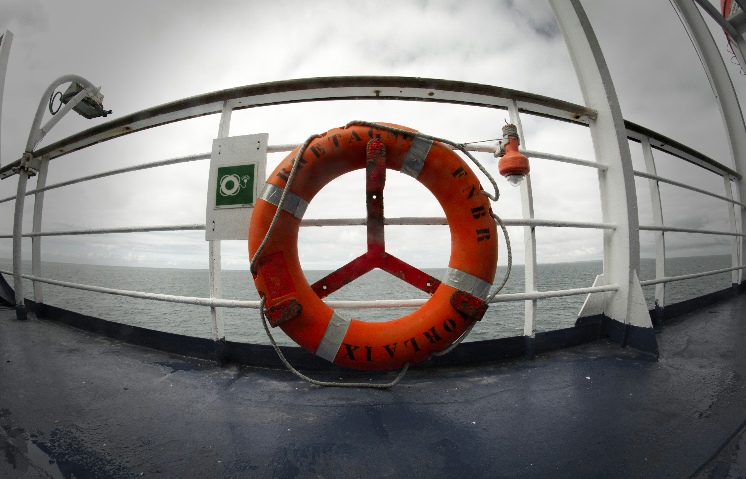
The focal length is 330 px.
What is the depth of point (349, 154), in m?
0.999
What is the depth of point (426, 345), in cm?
94.7
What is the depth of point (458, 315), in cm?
96.0
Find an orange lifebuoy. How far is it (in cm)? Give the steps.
Location: (445, 294)
Opposite edges: (257, 287), (490, 211)
Size in pixels = sqrt((490 - 257)**2 + (287 - 211)**2) = 245 px
Actual size ~ 74.0 cm
Distance = focal length * actual size / size in pixels = 330 * 74.0 / 245 = 99.7 cm
